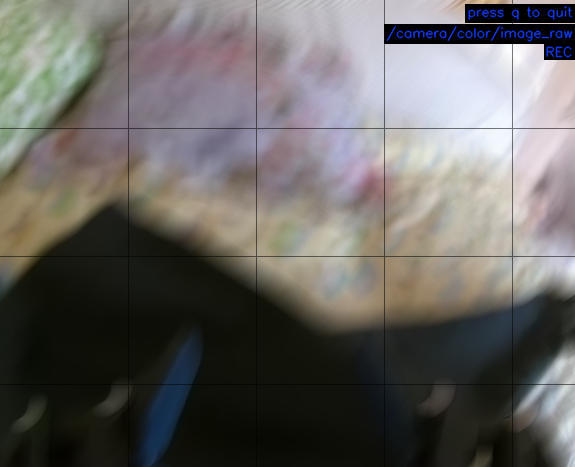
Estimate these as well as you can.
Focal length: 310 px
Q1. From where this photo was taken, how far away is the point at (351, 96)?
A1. 548 millimeters

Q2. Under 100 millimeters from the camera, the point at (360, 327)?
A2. No

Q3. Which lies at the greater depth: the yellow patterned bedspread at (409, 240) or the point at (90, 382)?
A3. The yellow patterned bedspread at (409, 240)

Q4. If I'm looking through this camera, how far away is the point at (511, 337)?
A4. 291 millimeters

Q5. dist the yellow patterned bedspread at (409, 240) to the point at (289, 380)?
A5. 292 millimeters

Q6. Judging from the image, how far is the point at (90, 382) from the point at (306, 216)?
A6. 272 millimeters

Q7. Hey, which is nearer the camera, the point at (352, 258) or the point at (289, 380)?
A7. The point at (289, 380)

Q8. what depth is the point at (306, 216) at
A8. 349 millimeters

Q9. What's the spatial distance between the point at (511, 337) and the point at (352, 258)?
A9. 228 millimeters

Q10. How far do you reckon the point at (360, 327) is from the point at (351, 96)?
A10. 461 millimeters

